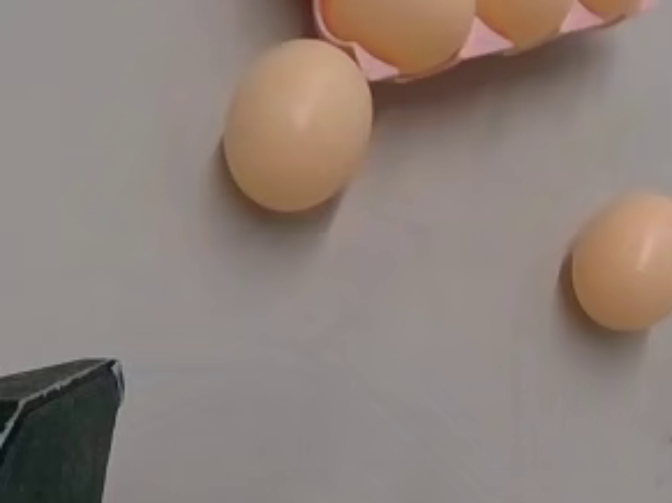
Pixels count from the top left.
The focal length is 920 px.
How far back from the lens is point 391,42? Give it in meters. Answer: 0.255 m
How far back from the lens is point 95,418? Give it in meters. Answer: 0.094 m
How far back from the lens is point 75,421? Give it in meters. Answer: 0.085 m
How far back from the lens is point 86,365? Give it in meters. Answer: 0.102 m
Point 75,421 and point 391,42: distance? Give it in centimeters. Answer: 18.8 cm
